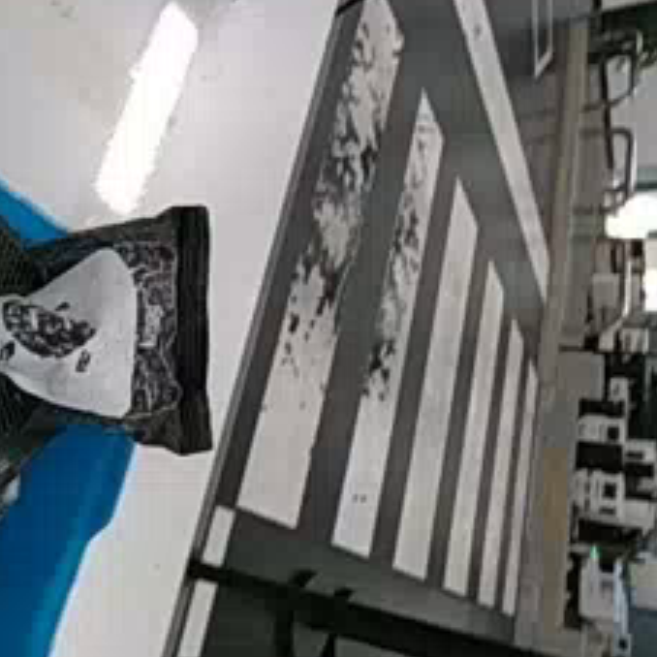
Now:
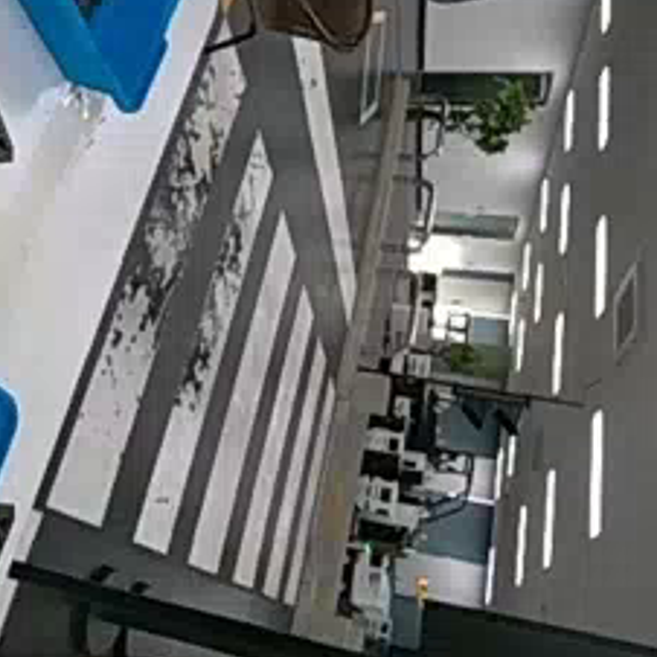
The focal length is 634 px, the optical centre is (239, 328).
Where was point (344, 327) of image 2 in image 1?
[540, 305]
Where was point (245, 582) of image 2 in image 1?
[458, 589]
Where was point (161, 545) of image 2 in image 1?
[362, 547]
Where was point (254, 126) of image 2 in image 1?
[417, 85]
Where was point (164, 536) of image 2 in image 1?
[364, 538]
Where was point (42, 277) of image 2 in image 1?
[193, 164]
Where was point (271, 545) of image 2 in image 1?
[483, 548]
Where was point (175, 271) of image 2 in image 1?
[349, 250]
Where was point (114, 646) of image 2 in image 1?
[323, 656]
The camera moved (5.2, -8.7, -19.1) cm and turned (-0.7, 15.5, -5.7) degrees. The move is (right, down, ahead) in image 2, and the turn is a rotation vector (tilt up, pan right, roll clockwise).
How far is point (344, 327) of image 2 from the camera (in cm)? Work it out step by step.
Same point in image 1: (540, 305)
Lens distortion: small
Corrected for the turn = (540, 305) rotated by (0.7, -15.5, 5.7) degrees = (351, 319)
Shift in y = 319 - 327 = -8 px, too small to triangulate
Estimated depth ≈ 700.2 cm
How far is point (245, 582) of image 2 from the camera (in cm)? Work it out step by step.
Same point in image 1: (458, 589)
Lens distortion: small
Corrected for the turn = (458, 589) rotated by (0.7, -15.5, 5.7) degrees = (253, 579)
Shift in x = 253 - 245 = 8 px, too small to triangulate
Estimated depth ≈ 437.0 cm
